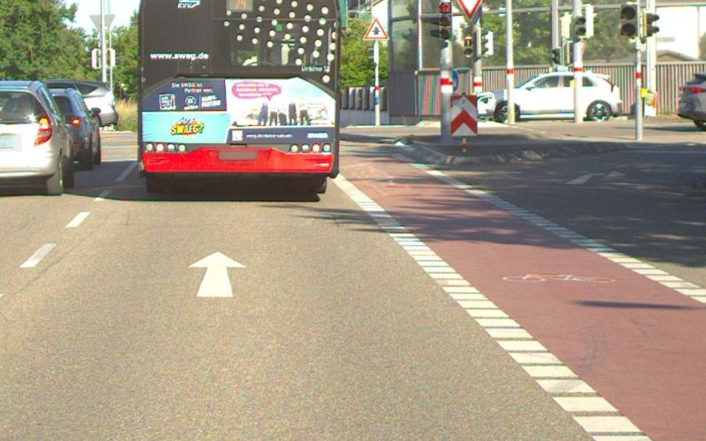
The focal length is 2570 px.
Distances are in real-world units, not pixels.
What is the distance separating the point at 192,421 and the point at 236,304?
20.8ft

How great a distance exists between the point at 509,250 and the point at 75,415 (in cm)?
1260

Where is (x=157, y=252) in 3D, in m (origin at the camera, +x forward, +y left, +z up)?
(23.45, 1.79, -0.29)

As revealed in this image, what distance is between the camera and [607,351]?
49.7ft

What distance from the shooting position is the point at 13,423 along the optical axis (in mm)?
11570

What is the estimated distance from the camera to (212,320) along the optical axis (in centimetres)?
1676

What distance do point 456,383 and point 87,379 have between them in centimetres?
190

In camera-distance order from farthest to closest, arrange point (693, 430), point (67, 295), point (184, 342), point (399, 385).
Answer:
point (67, 295) → point (184, 342) → point (399, 385) → point (693, 430)

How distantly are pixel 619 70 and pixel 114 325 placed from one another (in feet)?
195

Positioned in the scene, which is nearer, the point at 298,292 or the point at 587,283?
the point at 298,292

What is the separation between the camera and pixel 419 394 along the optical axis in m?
12.9

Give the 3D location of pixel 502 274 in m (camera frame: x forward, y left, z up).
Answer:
(21.10, -1.22, -0.43)

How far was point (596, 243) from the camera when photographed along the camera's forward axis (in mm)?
25513

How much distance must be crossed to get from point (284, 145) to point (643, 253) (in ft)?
29.0

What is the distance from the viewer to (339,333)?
15.9 meters

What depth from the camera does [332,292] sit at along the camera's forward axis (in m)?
19.1

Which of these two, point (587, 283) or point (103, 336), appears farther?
point (587, 283)

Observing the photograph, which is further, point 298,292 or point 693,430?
point 298,292

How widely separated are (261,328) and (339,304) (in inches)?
74.4

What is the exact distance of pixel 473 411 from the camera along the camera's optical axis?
1222cm

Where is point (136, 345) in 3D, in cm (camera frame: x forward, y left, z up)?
(1507, 126, -73)

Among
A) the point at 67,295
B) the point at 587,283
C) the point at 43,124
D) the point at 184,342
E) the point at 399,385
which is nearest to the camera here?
the point at 399,385

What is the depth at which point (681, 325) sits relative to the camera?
16732mm
